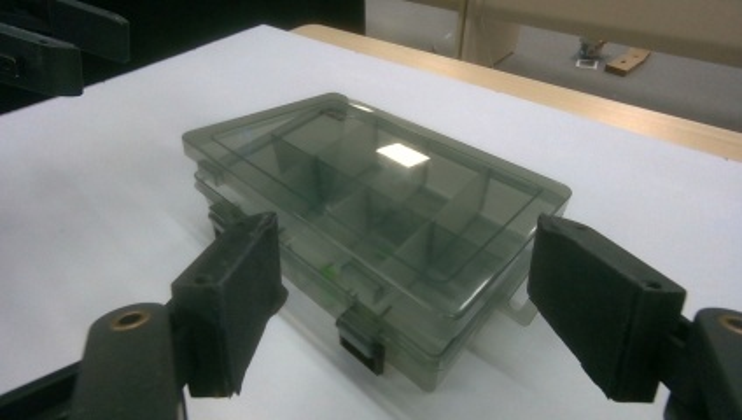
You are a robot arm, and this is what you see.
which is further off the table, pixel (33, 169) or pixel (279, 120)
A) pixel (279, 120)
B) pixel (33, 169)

A

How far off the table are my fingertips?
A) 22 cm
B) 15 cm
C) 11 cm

C

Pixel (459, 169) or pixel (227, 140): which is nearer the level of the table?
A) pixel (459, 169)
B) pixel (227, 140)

A

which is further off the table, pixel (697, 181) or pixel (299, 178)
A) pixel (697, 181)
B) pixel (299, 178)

B

